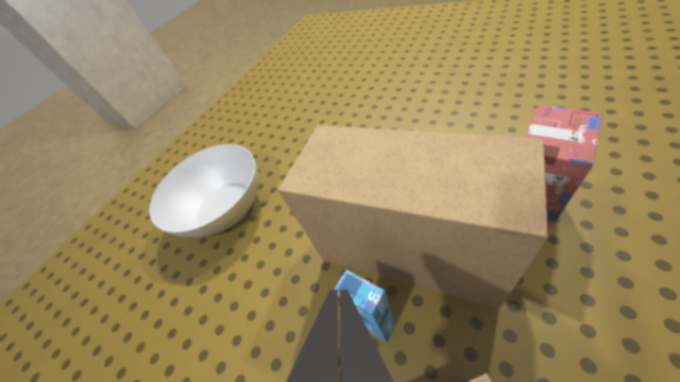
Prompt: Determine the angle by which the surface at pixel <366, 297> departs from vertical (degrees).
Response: 90 degrees

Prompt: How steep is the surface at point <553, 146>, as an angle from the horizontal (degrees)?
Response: 0 degrees

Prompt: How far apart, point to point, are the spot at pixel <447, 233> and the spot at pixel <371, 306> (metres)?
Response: 0.079 m

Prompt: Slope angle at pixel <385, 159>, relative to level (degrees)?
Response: 0 degrees

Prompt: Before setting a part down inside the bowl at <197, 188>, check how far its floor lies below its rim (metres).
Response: 0.060 m

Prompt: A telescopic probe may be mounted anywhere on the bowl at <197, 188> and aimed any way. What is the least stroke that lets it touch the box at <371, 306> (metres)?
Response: 0.207 m

